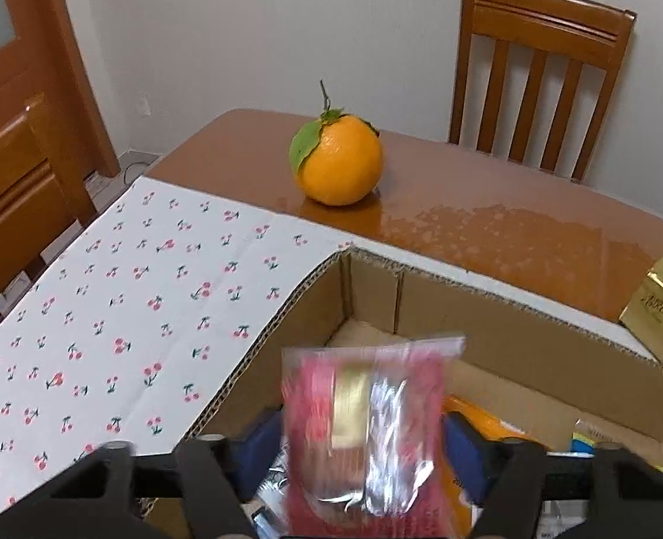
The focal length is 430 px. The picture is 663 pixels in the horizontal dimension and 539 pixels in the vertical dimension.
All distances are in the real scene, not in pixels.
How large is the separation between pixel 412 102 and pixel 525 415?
1.044 metres

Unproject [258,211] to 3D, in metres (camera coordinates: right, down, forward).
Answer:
(-0.066, -0.053, 0.390)

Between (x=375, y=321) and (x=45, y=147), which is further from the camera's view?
(x=45, y=147)

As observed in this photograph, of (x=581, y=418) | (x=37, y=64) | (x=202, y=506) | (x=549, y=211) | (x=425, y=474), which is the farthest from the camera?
(x=37, y=64)

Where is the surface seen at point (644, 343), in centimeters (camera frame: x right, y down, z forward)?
(23.2, 4.9, 25.9)

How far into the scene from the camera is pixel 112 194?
1.751 meters

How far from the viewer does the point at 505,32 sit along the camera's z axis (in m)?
0.799

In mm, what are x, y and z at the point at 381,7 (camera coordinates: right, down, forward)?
(112, -670, 961)

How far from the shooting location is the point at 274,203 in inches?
15.77

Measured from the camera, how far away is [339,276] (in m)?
0.253

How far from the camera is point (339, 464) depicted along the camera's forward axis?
0.403 feet

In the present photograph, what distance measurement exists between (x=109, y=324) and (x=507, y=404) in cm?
29.8

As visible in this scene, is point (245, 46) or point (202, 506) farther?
point (245, 46)

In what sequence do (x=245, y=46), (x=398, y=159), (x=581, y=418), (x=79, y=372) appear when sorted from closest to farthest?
(x=581, y=418) < (x=79, y=372) < (x=398, y=159) < (x=245, y=46)

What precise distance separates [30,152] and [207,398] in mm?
346

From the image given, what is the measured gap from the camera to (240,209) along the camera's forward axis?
39.5cm

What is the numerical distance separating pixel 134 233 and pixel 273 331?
250 mm

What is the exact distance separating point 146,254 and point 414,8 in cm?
91.6

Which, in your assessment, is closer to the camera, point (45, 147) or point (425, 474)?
point (425, 474)

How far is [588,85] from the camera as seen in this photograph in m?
0.794

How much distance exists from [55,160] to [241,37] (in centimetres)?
100.6

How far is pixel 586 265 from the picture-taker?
1.084ft

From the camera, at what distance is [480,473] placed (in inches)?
3.44
